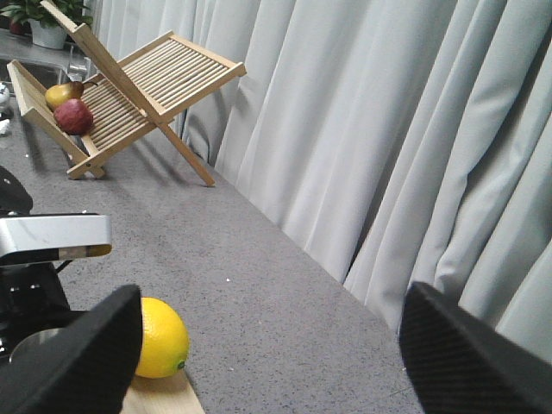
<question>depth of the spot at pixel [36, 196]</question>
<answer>27.3 in</answer>
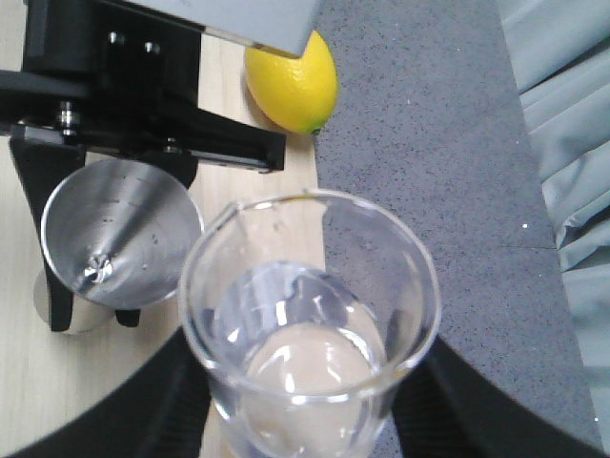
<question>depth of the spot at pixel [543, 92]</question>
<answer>23.1 in</answer>
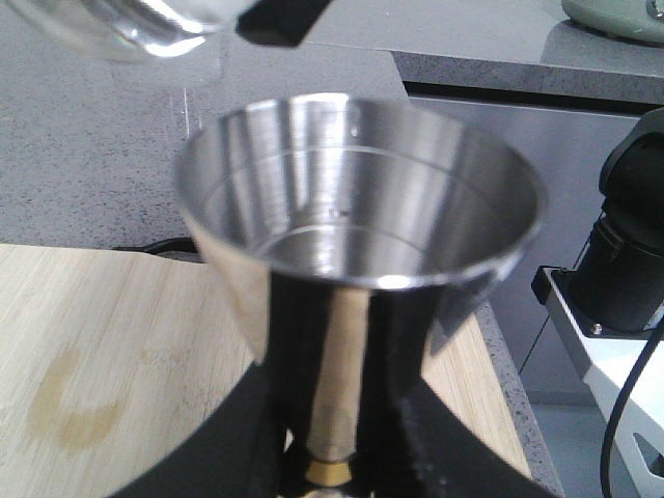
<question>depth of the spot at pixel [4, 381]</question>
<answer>8.3 in</answer>
